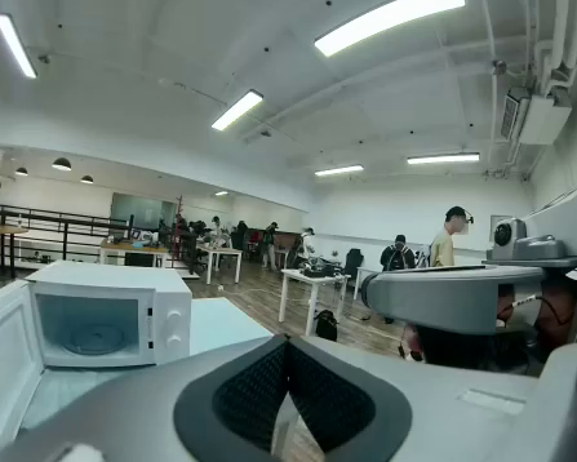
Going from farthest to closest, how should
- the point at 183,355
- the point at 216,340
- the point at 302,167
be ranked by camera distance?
the point at 302,167, the point at 216,340, the point at 183,355

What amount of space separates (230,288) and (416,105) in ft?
14.406

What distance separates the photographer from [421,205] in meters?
3.899

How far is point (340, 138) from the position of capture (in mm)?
3688

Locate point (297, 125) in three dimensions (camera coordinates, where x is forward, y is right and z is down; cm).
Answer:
(354.9, 17.4, -205.5)

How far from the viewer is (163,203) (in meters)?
4.591

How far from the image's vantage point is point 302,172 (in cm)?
564.1

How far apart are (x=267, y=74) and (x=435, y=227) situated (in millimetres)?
4273

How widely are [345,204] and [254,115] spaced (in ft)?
10.599

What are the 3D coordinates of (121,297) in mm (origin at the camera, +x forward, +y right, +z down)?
(371, -406, 157)

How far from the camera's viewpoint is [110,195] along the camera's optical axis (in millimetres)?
3751

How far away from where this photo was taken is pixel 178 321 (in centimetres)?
43.3

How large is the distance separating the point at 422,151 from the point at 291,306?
12.779ft

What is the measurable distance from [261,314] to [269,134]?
2814 mm

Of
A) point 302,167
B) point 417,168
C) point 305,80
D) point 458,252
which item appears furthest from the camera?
point 302,167

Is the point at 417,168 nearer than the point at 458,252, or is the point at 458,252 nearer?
the point at 458,252

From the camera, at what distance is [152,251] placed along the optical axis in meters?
2.432

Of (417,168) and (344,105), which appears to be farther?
(417,168)

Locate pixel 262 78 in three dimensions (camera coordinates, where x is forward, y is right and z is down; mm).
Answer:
(2447, -375, -2251)

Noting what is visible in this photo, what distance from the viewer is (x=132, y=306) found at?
48.2cm

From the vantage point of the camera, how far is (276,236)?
18.748 feet

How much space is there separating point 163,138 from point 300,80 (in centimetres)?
263.7

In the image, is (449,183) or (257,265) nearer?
(449,183)
